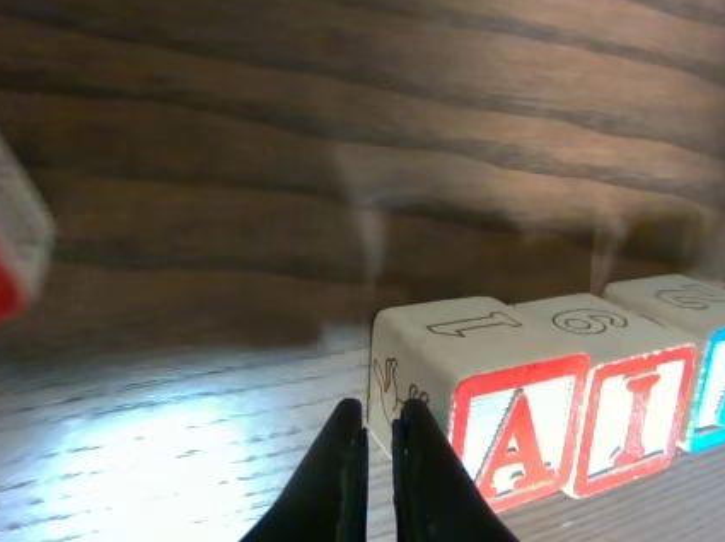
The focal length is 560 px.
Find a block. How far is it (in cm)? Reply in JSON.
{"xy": [638, 351], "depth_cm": 10.5}
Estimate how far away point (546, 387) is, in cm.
9.6
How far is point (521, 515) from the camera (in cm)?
15.0
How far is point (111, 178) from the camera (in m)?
0.086
